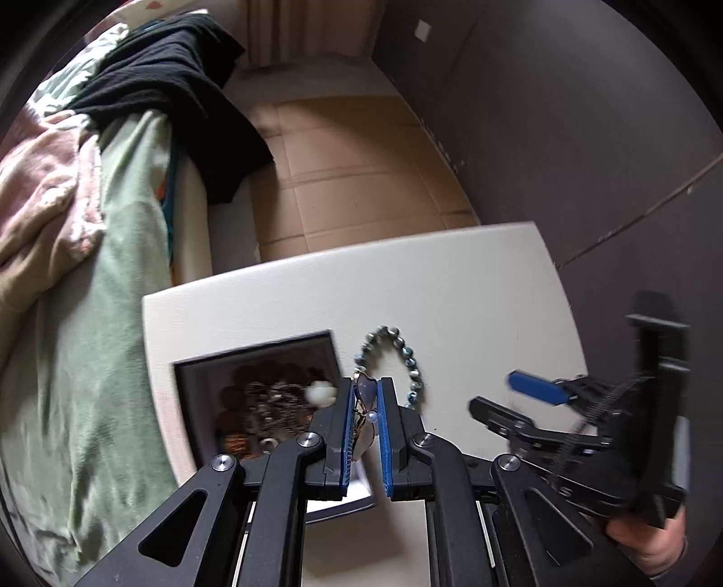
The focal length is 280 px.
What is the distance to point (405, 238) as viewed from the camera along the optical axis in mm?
257

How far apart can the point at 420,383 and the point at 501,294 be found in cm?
12.6

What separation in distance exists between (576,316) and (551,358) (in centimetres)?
46.3

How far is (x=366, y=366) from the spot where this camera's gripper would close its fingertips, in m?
0.091

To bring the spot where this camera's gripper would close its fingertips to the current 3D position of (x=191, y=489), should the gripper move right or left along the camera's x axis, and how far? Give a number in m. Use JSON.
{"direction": "left", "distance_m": 0.044}

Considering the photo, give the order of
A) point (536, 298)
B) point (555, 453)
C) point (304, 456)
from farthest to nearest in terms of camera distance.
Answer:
1. point (536, 298)
2. point (555, 453)
3. point (304, 456)

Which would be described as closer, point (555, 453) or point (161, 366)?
point (555, 453)

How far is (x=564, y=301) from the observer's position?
0.274 m

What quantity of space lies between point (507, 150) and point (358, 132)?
527 mm

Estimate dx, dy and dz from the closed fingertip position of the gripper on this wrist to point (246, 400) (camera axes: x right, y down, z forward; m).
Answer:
(-0.082, 0.026, 0.047)

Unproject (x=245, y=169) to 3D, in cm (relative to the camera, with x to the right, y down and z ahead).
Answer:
(-34.6, -42.4, 68.1)

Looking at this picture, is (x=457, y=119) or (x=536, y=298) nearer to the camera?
(x=536, y=298)

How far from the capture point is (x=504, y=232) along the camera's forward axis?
282 mm

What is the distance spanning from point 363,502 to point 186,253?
446mm

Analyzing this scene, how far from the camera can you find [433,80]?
75.6 centimetres

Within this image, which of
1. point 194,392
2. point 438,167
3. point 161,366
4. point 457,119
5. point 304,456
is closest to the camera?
point 304,456

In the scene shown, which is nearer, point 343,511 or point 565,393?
point 343,511

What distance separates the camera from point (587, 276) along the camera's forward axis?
50.7 centimetres

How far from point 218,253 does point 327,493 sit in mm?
749

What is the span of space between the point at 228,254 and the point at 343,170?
1.447 feet

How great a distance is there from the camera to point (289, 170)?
77.0 centimetres

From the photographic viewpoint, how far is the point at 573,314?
573 mm

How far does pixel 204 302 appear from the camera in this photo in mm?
208

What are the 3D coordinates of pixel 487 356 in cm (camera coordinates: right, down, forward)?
(11.6, 4.0, 24.2)

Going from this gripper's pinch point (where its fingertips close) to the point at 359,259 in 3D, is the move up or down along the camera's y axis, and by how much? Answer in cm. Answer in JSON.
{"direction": "up", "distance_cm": 8.3}

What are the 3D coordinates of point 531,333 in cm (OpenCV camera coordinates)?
(17.7, 2.1, 25.6)

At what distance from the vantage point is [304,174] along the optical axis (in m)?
0.775
